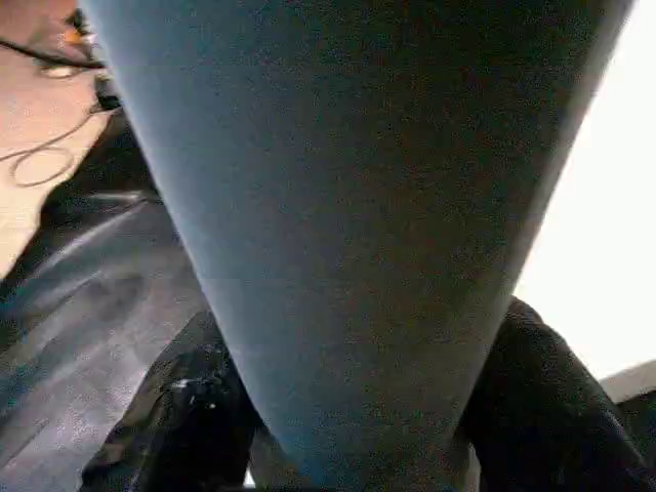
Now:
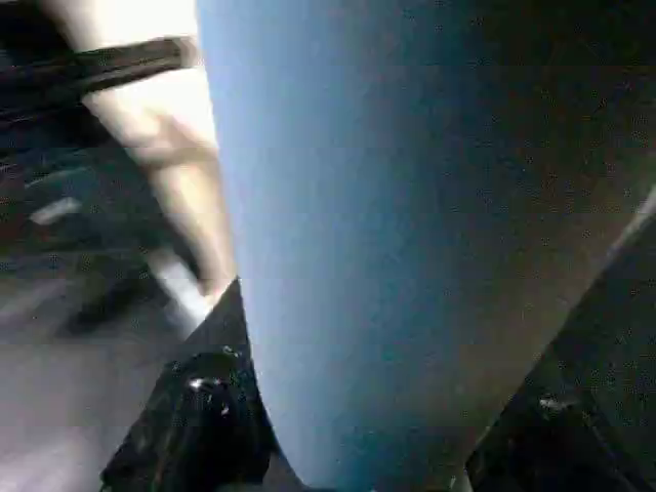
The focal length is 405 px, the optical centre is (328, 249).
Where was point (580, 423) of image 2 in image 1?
on the gripper
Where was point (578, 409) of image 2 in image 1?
on the gripper
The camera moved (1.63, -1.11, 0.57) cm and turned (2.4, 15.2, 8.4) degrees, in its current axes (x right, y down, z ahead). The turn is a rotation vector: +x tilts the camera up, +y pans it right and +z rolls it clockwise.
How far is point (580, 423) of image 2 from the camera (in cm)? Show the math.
Same point in image 1: it moves with the camera, so can't triangulate
Depth by eye ≈ 6.5 cm
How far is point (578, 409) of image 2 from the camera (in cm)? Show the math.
Same point in image 1: it moves with the camera, so can't triangulate
Depth by eye ≈ 6.7 cm
